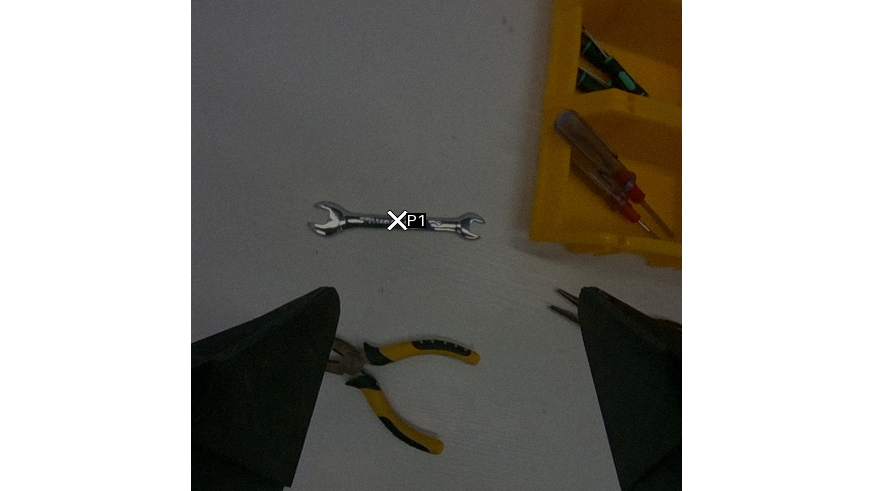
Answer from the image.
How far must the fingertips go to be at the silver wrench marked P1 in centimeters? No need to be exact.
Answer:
~21 centimetres
